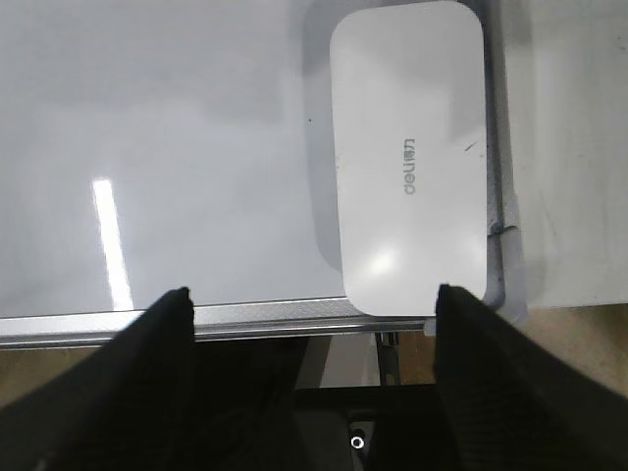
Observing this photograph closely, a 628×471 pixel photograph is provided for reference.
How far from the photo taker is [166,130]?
0.258 meters

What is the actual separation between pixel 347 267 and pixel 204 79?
0.123 m

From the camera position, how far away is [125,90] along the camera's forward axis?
25.8cm

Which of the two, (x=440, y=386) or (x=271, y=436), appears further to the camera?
(x=271, y=436)

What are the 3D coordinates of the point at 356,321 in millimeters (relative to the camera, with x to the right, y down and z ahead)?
(21, 54, 253)

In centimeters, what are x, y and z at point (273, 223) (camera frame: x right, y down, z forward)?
(-2.3, 0.3, 25.6)

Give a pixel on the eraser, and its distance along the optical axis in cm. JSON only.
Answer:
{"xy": [412, 158], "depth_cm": 20.8}

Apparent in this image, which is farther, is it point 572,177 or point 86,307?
point 86,307

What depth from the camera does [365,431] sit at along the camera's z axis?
0.266 meters

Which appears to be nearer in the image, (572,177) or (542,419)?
(542,419)

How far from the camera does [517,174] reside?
0.235 m

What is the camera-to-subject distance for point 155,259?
0.270 metres

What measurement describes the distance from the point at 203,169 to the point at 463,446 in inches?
7.68

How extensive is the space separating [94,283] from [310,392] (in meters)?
0.140

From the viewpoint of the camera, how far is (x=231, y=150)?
0.254 meters

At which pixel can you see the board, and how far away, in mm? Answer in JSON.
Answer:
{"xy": [197, 147], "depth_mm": 256}

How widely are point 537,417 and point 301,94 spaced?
0.199 metres

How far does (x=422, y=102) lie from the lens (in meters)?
0.207

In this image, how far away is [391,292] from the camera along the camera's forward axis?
0.714 ft
